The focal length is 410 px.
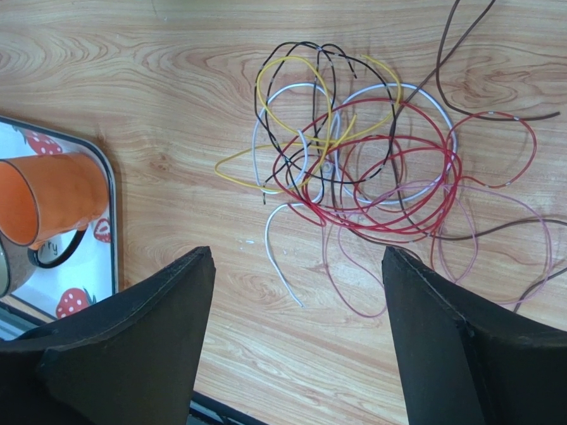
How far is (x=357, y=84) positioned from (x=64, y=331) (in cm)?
27.8

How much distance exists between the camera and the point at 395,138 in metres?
0.305

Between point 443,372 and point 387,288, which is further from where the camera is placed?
point 387,288

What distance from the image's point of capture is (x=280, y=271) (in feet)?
1.273

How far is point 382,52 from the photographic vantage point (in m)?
0.292

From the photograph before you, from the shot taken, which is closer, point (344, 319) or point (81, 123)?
point (344, 319)

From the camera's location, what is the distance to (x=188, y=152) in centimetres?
40.4

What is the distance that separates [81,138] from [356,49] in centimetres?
31.7

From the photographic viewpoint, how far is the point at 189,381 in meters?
0.117

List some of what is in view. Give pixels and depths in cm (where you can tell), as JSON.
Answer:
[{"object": "cables", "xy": [355, 163]}, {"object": "orange cup", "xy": [32, 196]}, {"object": "brown wire", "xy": [464, 36]}, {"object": "table", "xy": [564, 286], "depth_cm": 27.5}]

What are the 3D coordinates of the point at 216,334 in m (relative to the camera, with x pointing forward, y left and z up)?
(0.452, 0.073, -0.134)

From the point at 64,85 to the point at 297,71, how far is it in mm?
293

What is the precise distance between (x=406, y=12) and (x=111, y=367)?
0.289 m

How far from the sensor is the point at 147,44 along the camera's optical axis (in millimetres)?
393

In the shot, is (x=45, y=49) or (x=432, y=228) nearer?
(x=432, y=228)

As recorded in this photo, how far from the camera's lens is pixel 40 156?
16.91 inches

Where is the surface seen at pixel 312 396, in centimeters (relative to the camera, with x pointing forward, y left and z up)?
(41.0, -3.0, -18.6)

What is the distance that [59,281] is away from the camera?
566 millimetres
